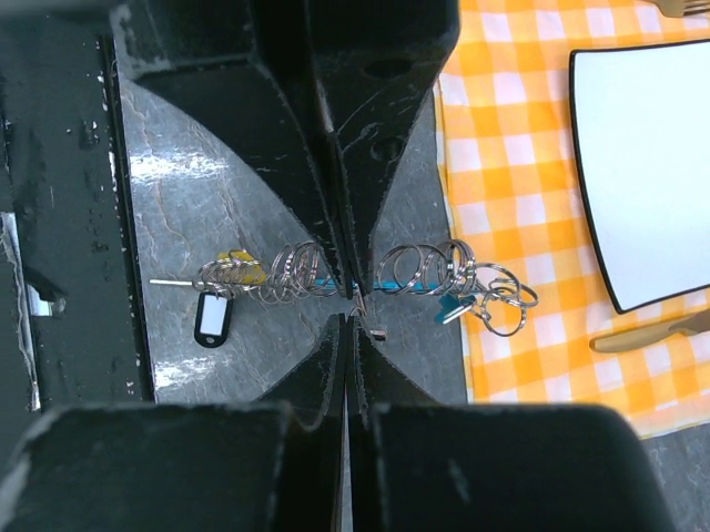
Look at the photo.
Depth to the point at <493, 328>, please. Give it in cm. Roughly is fine. Say it as you would aloud.
Thirty-four centimetres.
Which one is more in the foreground, the point at <131, 391> or the point at <557, 280>?
The point at <131, 391>.
camera to the point at <490, 38> distance pls
Give it in cm. Roughly is fine. Say it as you would aloud.
Thirty-five centimetres.
Distance from camera to the point at <460, 327>: does it exceed 77 centimetres?
No.
Is the point at <87, 380> or is the point at <246, 146> the farther one from the camera?
The point at <87, 380>.
